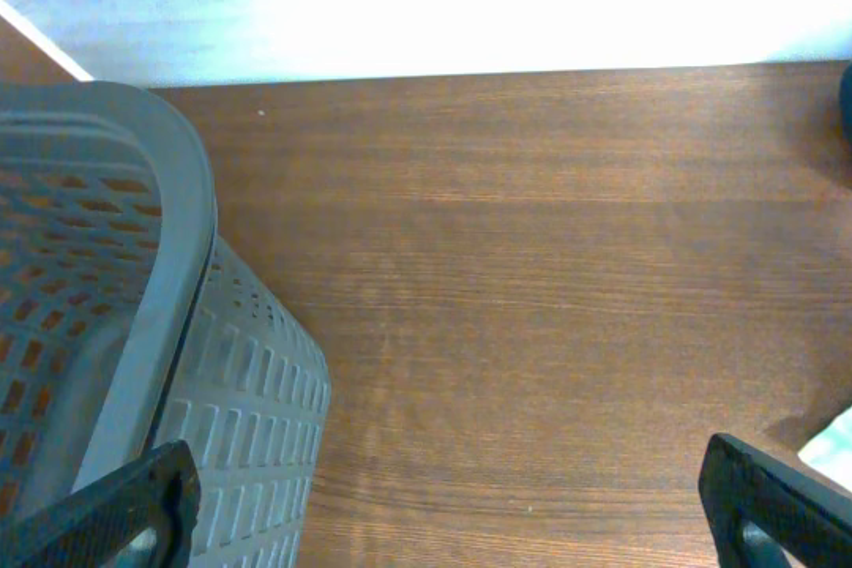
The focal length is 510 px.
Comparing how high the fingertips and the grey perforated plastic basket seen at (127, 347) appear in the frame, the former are lower.
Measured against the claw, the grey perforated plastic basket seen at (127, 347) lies left.
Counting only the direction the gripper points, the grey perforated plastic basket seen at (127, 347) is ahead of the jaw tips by 6.9 centimeters.
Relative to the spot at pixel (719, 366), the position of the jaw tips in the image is lower.
